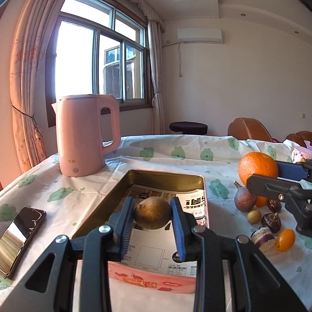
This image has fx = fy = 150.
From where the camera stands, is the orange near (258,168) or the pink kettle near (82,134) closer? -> The orange
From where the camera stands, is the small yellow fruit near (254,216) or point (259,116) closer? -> The small yellow fruit near (254,216)
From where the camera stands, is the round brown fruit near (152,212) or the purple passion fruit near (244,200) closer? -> The round brown fruit
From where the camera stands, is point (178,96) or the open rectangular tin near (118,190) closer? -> The open rectangular tin near (118,190)
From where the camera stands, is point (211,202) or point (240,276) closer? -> Point (240,276)
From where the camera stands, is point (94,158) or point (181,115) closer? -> Point (94,158)
